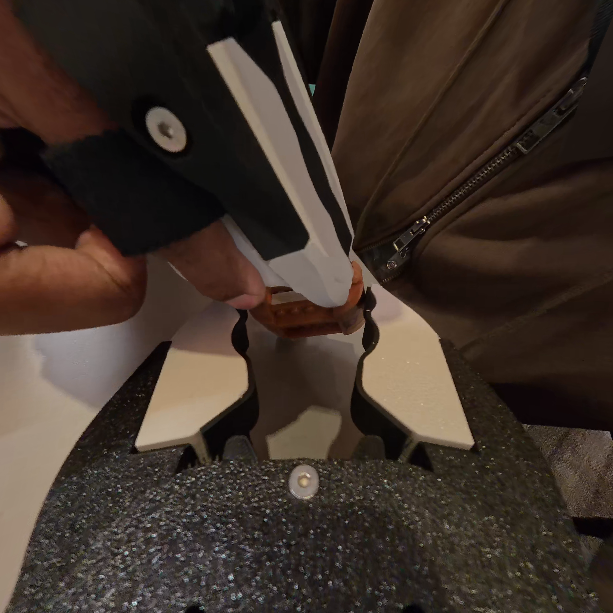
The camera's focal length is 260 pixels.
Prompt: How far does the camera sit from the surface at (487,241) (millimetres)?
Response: 175mm.

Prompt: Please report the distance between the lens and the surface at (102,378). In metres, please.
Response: 0.142m.

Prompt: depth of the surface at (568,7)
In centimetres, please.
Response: 12.3cm.

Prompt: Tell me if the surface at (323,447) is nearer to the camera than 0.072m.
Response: No.

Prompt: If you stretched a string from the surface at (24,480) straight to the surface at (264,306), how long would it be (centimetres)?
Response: 12.9cm.

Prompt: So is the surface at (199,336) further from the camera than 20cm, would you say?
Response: No.

